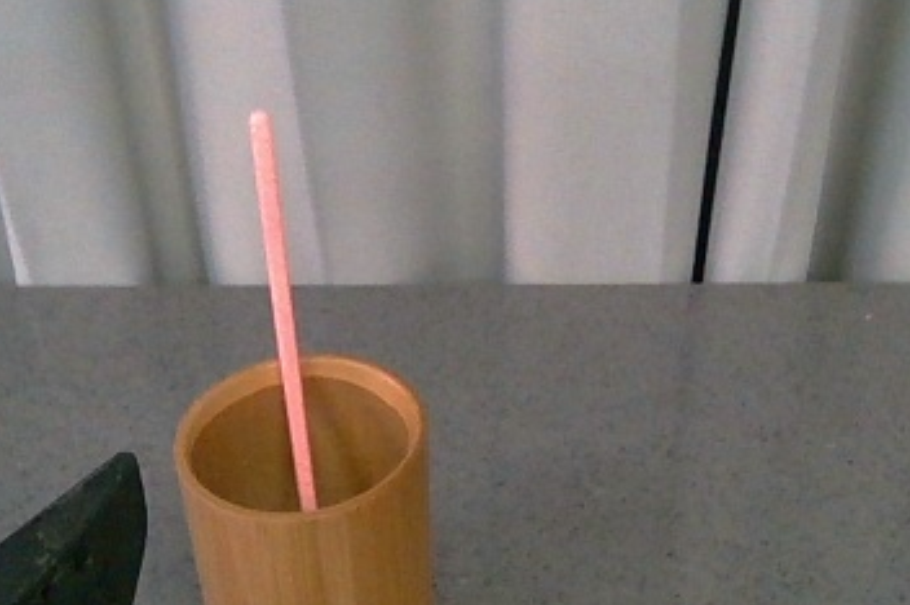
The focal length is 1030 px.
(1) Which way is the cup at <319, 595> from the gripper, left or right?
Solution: left
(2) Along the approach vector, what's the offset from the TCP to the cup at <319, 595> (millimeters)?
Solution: 145
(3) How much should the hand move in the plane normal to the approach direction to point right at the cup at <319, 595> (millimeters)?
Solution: left by 52, then down by 180
